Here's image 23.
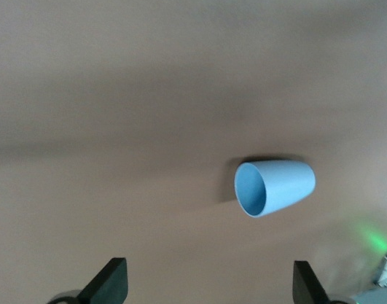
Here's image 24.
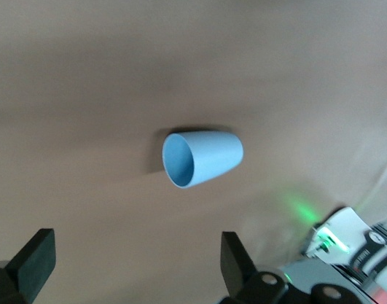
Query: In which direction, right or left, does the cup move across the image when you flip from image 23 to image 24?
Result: left
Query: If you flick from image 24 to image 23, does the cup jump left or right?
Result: right
